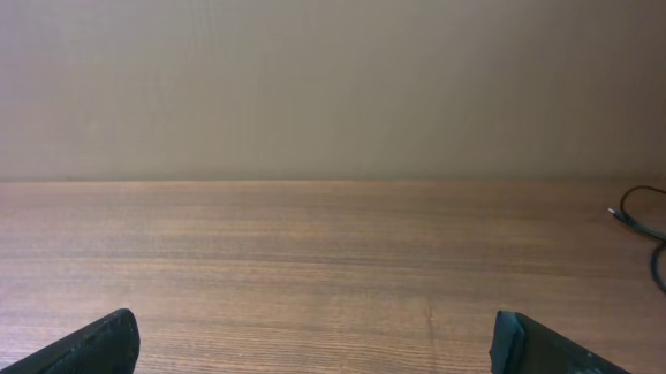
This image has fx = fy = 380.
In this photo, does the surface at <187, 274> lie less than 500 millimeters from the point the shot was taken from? yes
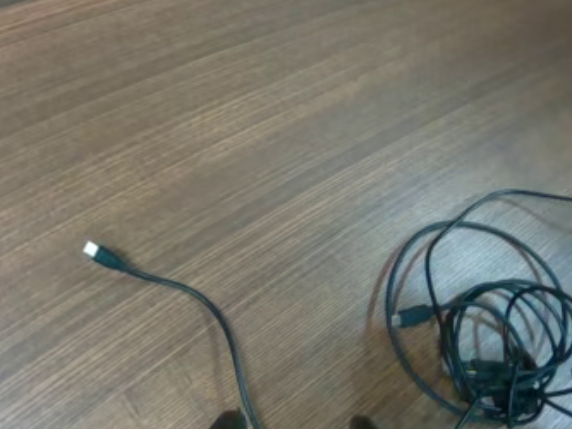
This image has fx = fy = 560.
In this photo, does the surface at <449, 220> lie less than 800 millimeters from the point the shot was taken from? yes
